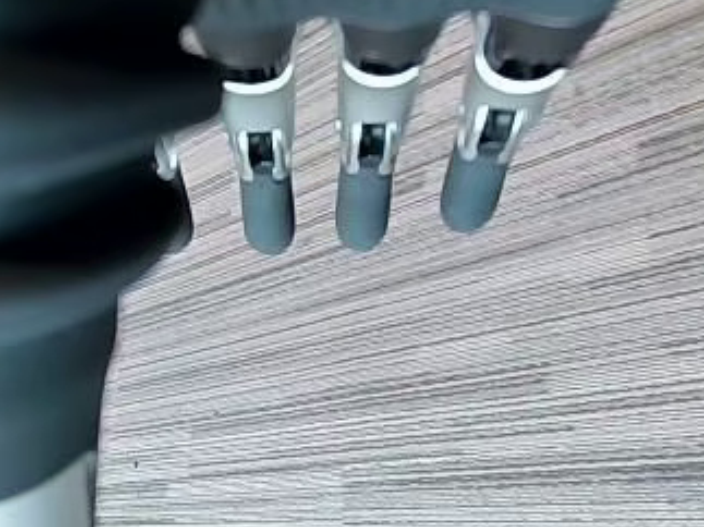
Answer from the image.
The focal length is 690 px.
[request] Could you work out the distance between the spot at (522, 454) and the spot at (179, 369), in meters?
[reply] 0.508 m.
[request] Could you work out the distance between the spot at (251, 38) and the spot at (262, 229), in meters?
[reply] 0.088 m.
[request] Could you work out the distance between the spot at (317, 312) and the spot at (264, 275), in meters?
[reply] 0.113 m.
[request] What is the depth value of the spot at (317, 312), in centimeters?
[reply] 87.6 cm.
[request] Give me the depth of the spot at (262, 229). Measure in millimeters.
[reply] 186 mm.
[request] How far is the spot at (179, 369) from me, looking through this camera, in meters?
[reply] 0.974 m.
